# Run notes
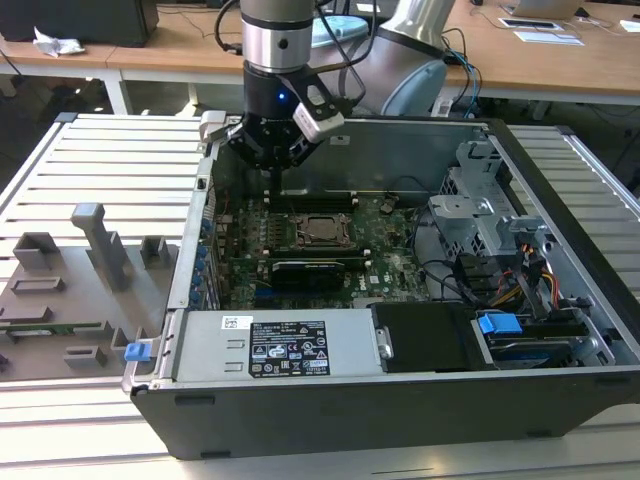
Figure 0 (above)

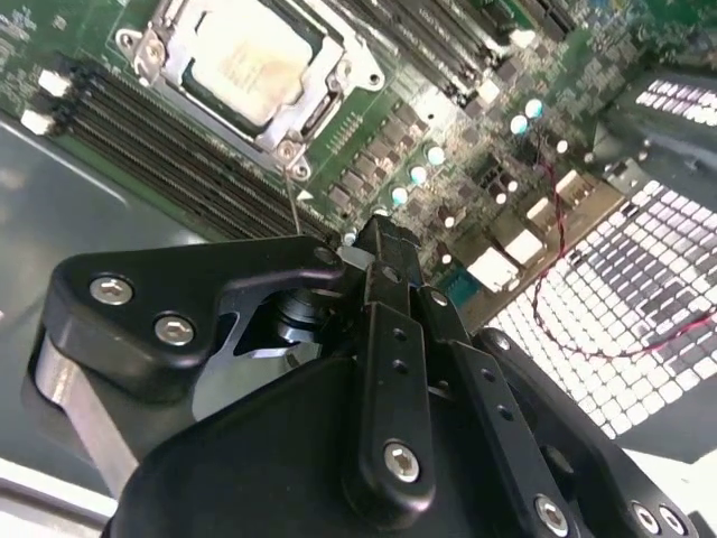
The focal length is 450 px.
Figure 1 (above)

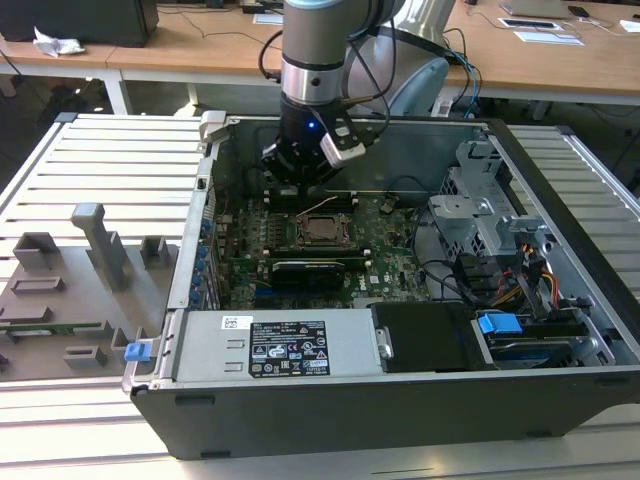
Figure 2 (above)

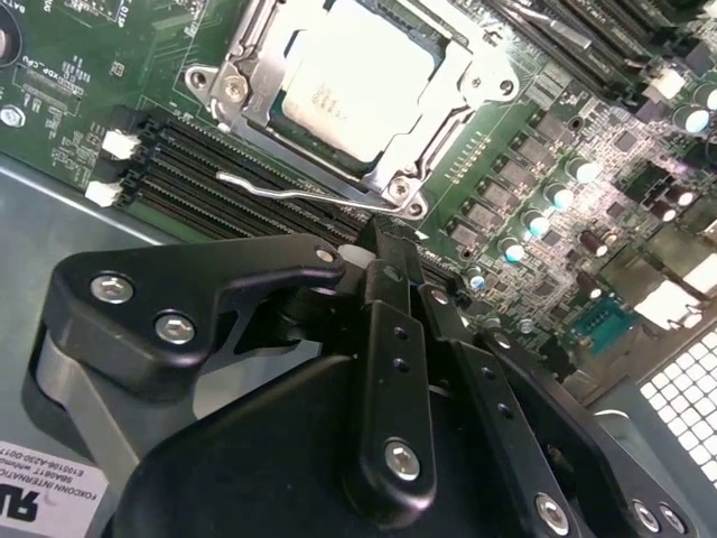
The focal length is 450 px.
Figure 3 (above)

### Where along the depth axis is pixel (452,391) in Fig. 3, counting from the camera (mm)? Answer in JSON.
{"value_mm": 92}

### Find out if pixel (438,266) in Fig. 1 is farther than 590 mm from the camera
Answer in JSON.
{"value": false}

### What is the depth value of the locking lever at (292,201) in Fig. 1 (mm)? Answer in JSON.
{"value_mm": 231}

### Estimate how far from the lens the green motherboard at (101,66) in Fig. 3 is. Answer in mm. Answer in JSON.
{"value_mm": 152}

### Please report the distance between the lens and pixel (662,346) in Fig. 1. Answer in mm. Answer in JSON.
{"value_mm": 150}

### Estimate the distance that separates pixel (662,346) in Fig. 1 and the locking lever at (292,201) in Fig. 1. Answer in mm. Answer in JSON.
{"value_mm": 171}

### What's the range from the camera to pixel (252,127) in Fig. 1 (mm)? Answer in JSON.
{"value_mm": 205}

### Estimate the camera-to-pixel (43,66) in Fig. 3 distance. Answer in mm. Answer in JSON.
{"value_mm": 151}

